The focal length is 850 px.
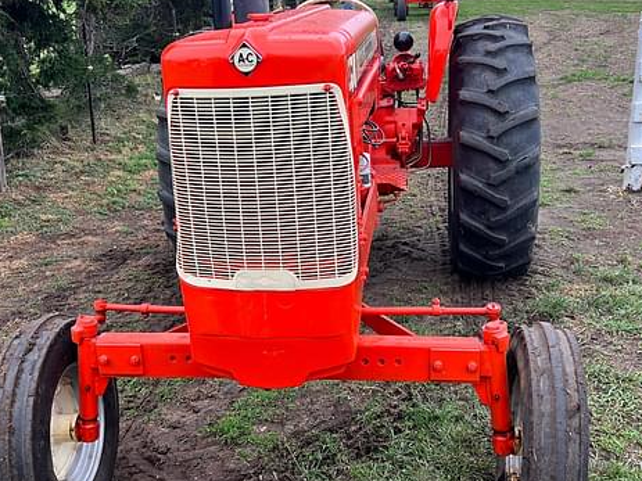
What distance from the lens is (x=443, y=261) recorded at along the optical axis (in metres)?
5.94

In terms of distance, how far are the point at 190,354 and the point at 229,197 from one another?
0.71m

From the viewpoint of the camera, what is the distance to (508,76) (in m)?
4.92

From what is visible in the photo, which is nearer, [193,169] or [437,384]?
[193,169]

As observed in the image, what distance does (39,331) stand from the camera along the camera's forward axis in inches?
128

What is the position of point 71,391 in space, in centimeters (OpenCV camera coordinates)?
(-102, 62, 346)

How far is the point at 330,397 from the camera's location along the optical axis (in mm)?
4264

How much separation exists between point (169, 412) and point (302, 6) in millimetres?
2171

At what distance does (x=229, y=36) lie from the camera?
274 centimetres

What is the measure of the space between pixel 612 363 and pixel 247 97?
2.74 metres

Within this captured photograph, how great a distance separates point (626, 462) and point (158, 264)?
12.0 feet

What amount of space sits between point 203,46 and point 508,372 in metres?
1.63

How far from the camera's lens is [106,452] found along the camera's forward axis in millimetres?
3524

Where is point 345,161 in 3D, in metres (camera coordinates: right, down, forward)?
(0.08, -0.26, 2.75)

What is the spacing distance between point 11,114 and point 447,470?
7258mm

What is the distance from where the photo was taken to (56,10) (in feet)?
30.4

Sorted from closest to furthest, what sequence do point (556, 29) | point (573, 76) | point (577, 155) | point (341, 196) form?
point (341, 196) < point (577, 155) < point (573, 76) < point (556, 29)

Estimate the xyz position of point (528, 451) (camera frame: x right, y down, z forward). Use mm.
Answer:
(699, 708, 2881)

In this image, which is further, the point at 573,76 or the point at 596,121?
the point at 573,76

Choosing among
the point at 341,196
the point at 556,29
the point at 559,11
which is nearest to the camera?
the point at 341,196

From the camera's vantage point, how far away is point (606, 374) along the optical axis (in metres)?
4.33

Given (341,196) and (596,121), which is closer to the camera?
(341,196)

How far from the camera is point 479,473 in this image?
3.57 metres
